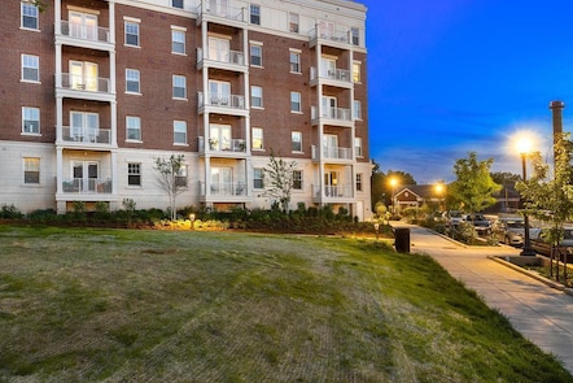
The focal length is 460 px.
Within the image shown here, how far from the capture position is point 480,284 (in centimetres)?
1365

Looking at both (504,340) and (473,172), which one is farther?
(473,172)

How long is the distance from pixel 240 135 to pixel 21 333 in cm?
2839

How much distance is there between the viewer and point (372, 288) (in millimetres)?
10676

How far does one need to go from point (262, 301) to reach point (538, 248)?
60.9ft

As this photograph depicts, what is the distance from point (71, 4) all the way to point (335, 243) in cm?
2225

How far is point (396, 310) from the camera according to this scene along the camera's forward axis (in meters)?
8.95

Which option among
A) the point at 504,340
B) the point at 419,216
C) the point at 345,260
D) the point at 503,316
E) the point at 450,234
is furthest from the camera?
the point at 419,216

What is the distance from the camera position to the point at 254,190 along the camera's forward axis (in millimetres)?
33671

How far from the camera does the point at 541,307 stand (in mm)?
10916

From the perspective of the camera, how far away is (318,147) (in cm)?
3669

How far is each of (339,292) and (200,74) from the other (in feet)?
85.1

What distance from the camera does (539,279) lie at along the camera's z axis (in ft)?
47.1

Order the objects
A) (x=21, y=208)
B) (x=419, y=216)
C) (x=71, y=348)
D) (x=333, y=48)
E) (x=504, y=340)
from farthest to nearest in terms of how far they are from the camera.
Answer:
(x=419, y=216) > (x=333, y=48) > (x=21, y=208) > (x=504, y=340) > (x=71, y=348)

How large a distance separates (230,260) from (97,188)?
747 inches

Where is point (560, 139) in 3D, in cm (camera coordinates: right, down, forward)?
(912, -175, 1564)

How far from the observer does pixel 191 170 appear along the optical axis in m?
31.6

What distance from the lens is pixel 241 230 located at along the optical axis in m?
26.2

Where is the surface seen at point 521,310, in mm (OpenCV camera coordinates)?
(5192, 2618, 10565)

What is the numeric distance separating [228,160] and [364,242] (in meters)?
15.0

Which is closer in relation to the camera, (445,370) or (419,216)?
(445,370)

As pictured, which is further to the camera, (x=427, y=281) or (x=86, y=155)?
(x=86, y=155)

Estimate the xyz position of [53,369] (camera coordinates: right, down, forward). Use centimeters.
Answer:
(-237, 180, 470)
